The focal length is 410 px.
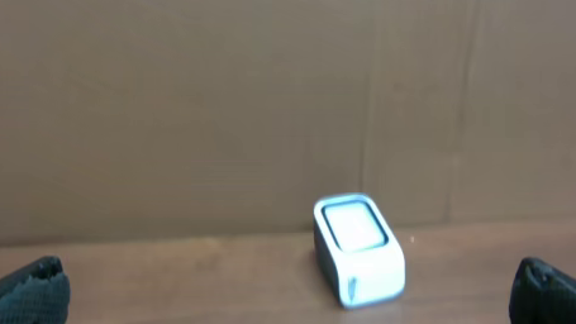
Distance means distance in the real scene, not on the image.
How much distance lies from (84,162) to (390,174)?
469mm

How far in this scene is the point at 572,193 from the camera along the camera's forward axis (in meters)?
0.689

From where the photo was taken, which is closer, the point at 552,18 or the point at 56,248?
the point at 552,18

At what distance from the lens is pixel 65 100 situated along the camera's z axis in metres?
0.567

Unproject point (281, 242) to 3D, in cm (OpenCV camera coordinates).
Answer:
(-1.0, 12.3, 64.5)

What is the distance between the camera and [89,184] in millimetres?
624

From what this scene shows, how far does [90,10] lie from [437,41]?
0.469 metres

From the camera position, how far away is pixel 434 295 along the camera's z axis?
537 mm

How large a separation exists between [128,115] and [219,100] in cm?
13.4

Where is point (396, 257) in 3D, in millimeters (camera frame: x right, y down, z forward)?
(132, 116, 514)

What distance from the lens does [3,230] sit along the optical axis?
25.56 inches

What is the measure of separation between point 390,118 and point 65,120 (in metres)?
0.475

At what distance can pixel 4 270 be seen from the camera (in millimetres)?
594

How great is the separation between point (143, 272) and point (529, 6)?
2.129 ft

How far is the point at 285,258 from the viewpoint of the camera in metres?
0.610

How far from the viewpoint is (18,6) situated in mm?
509

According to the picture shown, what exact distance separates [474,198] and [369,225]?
237mm

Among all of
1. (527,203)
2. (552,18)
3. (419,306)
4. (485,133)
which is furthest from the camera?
(527,203)

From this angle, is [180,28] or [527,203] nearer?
[180,28]

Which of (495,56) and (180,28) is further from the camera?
(495,56)

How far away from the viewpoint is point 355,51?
563 millimetres

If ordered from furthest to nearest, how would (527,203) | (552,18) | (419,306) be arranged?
(527,203) > (552,18) > (419,306)

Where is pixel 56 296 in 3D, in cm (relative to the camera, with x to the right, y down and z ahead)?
(-5.1, 3.0, 9.1)
